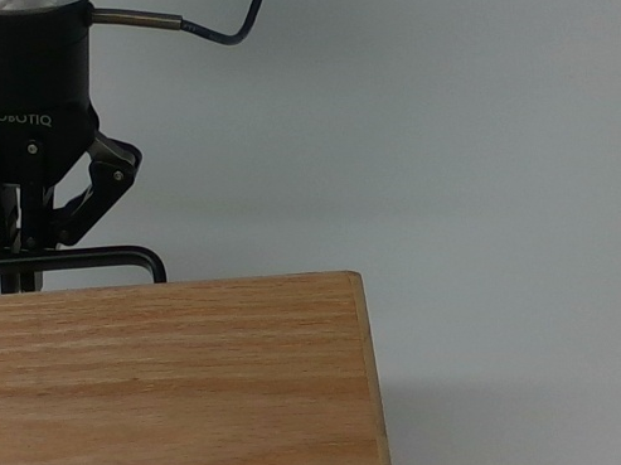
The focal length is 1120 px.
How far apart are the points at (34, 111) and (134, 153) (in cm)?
6.9
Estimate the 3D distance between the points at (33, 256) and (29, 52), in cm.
13.1
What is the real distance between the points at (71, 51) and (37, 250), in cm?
12.0
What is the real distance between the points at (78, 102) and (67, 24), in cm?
4.4
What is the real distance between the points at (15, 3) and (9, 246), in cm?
15.7
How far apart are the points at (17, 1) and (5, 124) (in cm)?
8.4
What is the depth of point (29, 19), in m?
0.533
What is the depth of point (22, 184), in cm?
57.1
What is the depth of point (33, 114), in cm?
53.3
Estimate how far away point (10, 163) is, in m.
0.572
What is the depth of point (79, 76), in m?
0.544
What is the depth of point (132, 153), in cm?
58.1
